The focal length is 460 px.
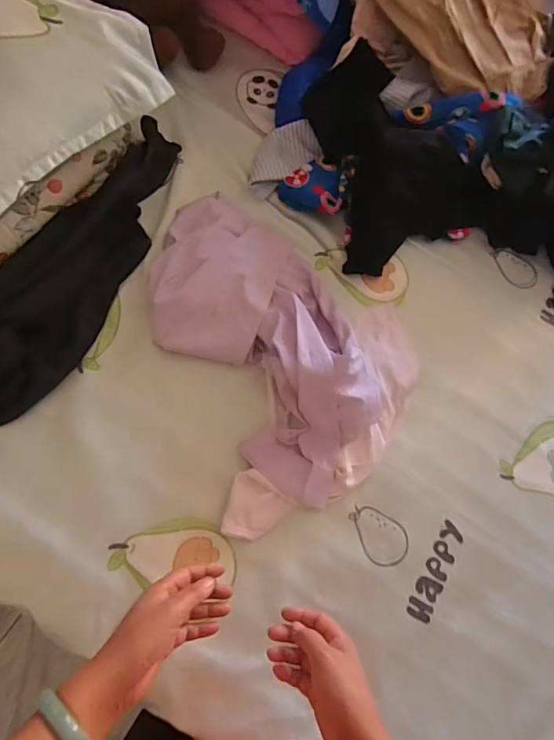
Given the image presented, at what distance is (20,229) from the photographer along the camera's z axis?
72.1 centimetres

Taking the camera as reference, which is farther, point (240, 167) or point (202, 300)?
point (240, 167)

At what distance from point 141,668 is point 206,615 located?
0.335ft

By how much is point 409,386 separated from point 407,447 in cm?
10.8

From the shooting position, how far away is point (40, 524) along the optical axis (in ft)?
2.198

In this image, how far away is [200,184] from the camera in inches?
35.11

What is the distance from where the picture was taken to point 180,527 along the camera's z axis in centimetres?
71.6

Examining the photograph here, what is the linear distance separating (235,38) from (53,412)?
34.86 inches

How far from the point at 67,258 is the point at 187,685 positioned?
2.218 feet

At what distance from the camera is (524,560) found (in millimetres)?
808

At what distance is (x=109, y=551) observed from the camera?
68.9 centimetres

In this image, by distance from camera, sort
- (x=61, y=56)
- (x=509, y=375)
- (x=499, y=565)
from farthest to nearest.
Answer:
(x=509, y=375) > (x=499, y=565) > (x=61, y=56)

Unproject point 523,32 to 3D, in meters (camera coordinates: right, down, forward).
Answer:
(0.475, -0.651, 0.894)

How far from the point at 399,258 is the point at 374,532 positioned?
1.691 ft

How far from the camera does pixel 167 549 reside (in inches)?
27.59

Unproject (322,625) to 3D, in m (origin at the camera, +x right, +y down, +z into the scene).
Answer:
(0.047, 0.261, 0.473)

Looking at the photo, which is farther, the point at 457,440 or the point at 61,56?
the point at 457,440

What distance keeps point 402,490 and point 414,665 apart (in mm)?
264

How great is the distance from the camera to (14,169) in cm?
61.7

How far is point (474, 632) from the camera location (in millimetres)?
753

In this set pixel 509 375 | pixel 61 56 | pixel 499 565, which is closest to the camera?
pixel 61 56

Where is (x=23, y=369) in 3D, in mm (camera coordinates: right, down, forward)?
(-395, -1, 720)
